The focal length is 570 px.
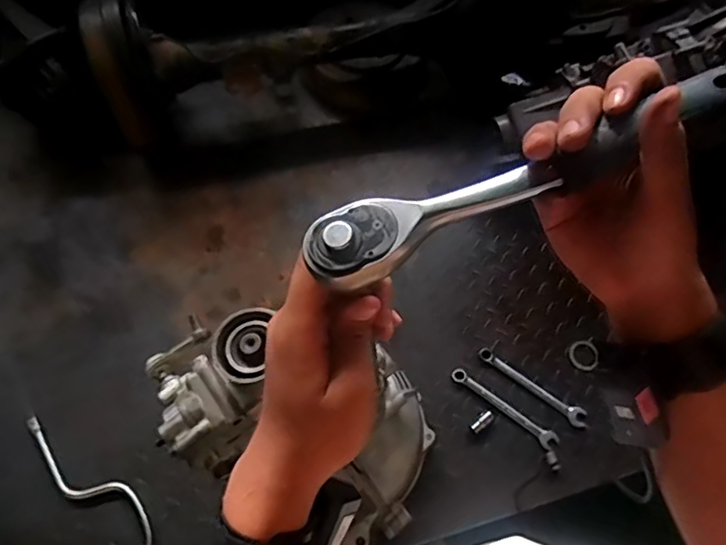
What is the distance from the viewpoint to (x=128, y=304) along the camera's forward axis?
94.4 cm

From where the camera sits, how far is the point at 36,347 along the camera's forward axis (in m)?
0.892

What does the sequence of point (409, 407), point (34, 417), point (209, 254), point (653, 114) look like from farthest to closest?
point (209, 254) > point (34, 417) > point (409, 407) > point (653, 114)

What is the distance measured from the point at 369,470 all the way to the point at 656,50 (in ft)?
2.721

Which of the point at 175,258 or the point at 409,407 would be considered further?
the point at 175,258

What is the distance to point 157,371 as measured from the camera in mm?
551

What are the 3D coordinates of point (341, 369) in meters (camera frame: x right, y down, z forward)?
(-0.012, 0.054, 0.317)

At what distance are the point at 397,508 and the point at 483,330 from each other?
32.8cm

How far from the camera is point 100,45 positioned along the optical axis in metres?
0.838

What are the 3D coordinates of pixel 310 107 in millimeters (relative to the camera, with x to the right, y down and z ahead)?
(-103, -325, 1130)

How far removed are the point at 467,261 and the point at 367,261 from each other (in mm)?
705

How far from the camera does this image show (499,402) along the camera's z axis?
34.72 inches

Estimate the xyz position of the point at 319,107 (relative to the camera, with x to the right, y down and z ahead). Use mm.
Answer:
(-84, -325, 1127)

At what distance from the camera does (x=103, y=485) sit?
31.74 inches

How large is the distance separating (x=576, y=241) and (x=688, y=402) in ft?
0.412

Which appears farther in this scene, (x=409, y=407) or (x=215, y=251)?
(x=215, y=251)

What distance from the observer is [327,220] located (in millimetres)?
286

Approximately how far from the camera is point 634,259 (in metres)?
0.324

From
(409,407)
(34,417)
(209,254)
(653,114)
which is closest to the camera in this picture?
(653,114)

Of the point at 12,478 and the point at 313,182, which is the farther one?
the point at 313,182

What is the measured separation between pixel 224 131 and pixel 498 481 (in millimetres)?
774

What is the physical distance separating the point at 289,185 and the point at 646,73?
80.0 centimetres

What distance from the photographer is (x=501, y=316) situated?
3.125ft
